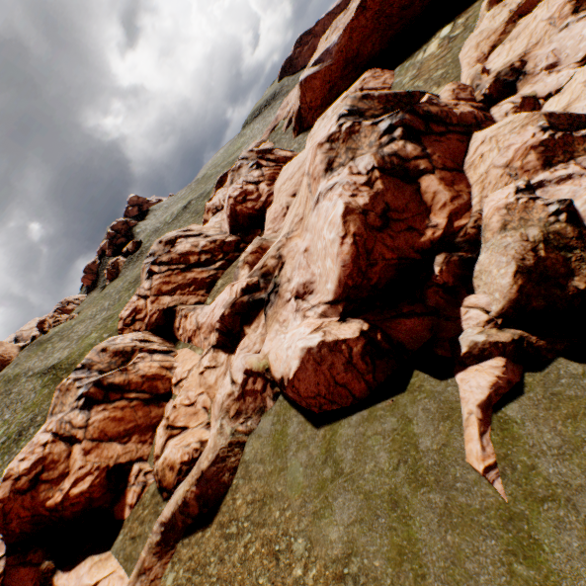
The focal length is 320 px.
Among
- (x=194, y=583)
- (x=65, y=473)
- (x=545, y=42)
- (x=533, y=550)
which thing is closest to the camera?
(x=533, y=550)

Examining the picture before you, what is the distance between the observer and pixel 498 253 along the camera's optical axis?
37.4ft

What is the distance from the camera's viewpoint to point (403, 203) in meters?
14.6

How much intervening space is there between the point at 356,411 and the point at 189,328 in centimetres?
2052

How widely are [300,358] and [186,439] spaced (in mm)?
9758

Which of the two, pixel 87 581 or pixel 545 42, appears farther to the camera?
pixel 545 42

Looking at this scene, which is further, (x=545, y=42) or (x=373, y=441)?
(x=545, y=42)

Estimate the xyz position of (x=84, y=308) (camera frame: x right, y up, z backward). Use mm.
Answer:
(-46401, -3540, -68713)

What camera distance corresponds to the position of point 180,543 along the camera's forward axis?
15.1 metres

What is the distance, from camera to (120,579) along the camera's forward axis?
15913mm

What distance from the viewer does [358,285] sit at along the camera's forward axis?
1423 cm

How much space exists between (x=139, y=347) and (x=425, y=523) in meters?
25.6

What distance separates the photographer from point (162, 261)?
35.3 meters

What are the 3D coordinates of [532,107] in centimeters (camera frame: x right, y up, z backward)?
(1239, 965, -1695)

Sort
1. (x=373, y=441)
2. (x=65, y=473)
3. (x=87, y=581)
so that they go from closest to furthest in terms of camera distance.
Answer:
(x=373, y=441)
(x=87, y=581)
(x=65, y=473)

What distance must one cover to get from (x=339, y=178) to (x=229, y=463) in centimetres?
1564

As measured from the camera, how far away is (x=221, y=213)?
148 ft

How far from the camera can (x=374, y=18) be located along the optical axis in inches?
1608

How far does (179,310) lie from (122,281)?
44462 millimetres

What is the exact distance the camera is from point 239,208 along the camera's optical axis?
117 feet

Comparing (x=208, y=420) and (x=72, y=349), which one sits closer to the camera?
(x=208, y=420)

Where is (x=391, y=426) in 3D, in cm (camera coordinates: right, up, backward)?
(365, -497, -1183)

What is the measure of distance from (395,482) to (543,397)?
205 inches
